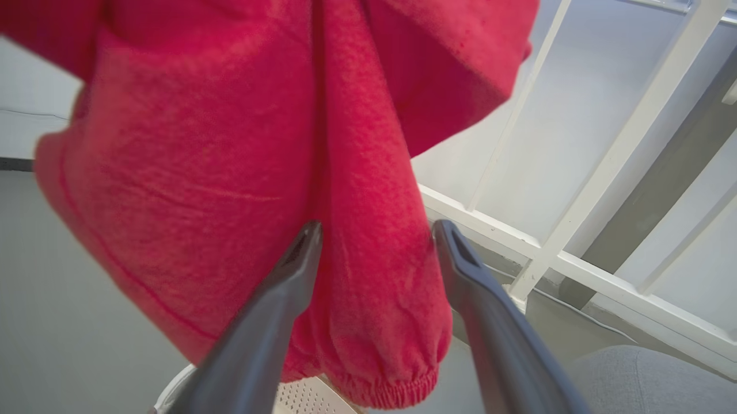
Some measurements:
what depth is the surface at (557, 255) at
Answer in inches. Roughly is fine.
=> 25in
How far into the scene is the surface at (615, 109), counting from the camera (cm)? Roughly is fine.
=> 68cm
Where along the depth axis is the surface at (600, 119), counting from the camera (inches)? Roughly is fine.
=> 28in
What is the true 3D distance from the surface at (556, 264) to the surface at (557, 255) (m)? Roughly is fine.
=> 0.02m
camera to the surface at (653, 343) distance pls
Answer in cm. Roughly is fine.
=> 74cm
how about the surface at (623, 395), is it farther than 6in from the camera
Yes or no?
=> yes
